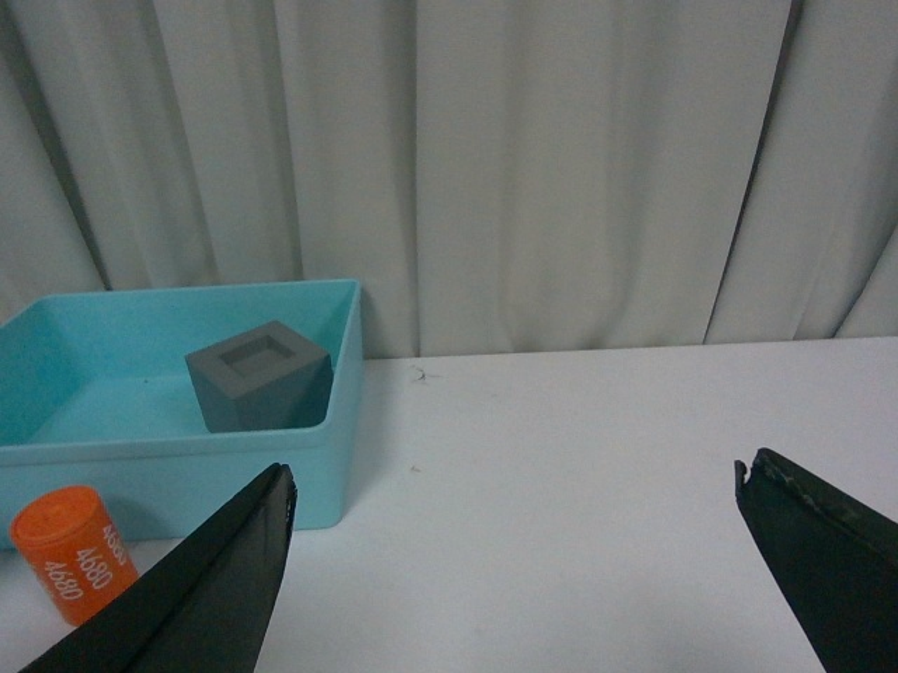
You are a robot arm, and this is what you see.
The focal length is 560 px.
vertically in the picture, does the orange cylinder go down or up to reach the square-recess cube at (260,379)? -> up
Horizontal direction for moving the square-recess cube at (260,379) to the orange cylinder? (left/right) -> left
